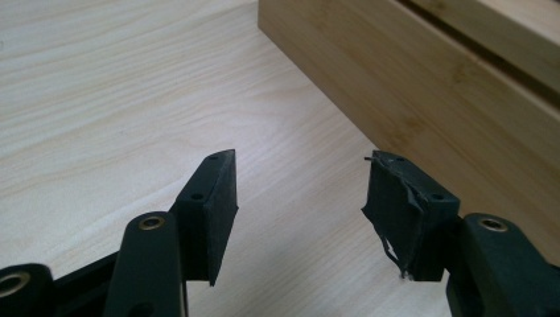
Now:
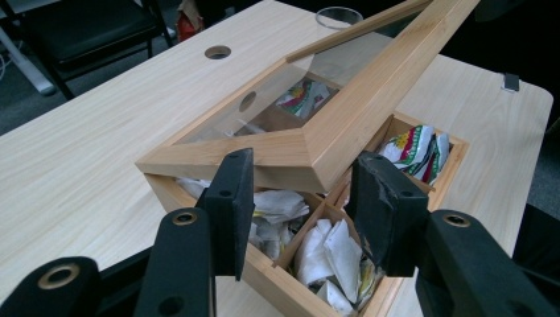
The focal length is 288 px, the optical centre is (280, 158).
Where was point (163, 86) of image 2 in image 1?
out of view
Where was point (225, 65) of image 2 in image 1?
out of view
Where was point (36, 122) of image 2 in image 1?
out of view
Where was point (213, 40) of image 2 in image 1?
out of view
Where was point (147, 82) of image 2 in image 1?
out of view
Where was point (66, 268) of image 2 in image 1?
on the gripper
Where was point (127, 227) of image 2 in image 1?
[201, 29]
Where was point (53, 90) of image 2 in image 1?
out of view
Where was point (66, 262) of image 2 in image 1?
on the gripper
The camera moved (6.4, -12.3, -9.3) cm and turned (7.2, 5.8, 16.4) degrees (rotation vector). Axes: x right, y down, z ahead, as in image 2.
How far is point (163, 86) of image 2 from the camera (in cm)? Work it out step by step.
Match in image 1: out of view, so can't triangulate
Estimated depth ≈ 47.1 cm
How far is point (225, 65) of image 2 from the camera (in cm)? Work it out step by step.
Match in image 1: out of view, so can't triangulate
Estimated depth ≈ 50.8 cm
